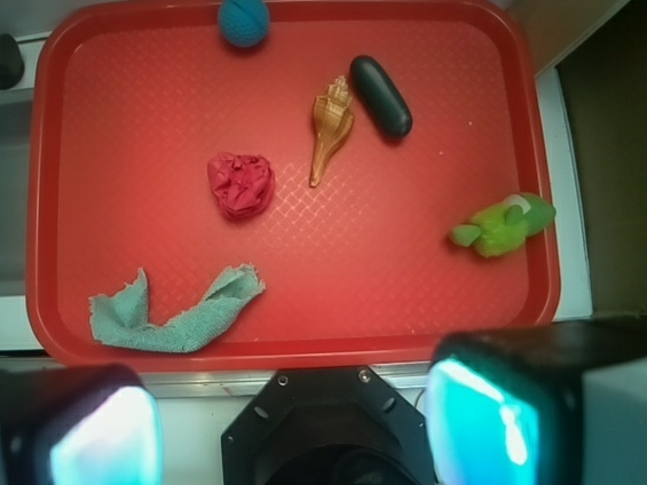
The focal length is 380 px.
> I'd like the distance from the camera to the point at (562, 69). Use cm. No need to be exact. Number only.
34
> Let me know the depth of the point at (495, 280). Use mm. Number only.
306
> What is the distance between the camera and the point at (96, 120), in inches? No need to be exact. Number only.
12
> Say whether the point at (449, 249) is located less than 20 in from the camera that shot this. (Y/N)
Y
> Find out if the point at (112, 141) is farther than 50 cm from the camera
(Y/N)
N
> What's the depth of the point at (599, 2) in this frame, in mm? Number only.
245
